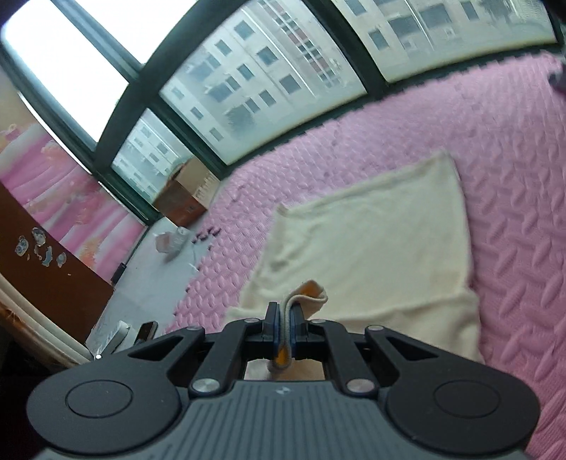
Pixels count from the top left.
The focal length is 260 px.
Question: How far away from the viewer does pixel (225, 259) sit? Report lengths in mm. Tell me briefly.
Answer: Roughly 476 millimetres.

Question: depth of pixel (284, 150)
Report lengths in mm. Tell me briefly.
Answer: Estimated at 653 millimetres.

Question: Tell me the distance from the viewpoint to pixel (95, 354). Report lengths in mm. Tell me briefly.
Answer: 683 millimetres, roughly.

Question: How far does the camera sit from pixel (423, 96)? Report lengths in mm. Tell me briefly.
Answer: 415 millimetres or so.

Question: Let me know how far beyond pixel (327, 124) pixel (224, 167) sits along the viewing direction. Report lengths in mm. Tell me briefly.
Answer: Pixel (224, 167) sits 299 millimetres further back.

